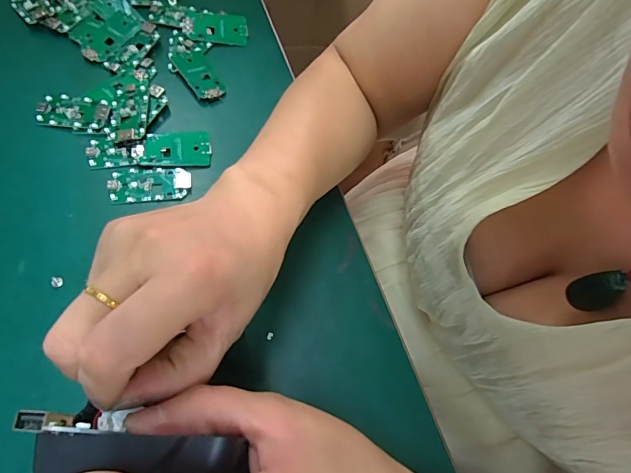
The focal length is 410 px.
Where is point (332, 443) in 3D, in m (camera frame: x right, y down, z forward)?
(0.006, 0.074, 0.147)

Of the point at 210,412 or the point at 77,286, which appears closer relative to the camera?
the point at 210,412

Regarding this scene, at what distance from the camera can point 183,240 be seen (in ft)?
0.478

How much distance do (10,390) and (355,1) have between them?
2.921 ft

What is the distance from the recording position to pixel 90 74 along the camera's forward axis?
13.99 inches

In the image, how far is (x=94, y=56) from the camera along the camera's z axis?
1.194 ft

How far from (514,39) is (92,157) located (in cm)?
30.1

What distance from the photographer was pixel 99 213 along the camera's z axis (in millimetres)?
298

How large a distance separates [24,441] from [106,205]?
0.166 meters

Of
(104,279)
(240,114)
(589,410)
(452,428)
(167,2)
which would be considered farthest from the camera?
(167,2)

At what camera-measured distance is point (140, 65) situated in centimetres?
37.0

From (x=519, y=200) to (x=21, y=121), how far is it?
376mm

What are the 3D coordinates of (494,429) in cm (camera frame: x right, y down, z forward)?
(11.9, 12.9, 28.6)

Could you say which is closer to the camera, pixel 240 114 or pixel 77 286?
pixel 77 286

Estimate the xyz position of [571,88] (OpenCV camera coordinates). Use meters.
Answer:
(0.100, -0.059, 0.172)

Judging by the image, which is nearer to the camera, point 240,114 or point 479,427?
point 479,427

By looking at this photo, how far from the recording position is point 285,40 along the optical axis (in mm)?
874

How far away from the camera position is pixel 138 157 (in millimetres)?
324

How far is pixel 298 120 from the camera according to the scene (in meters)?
0.266

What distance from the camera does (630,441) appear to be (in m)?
0.181

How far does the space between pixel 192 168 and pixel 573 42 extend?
0.851 ft

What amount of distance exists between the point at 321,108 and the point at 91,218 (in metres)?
0.190

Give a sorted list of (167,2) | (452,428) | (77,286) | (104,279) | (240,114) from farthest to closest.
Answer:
(167,2) > (240,114) > (452,428) > (77,286) > (104,279)
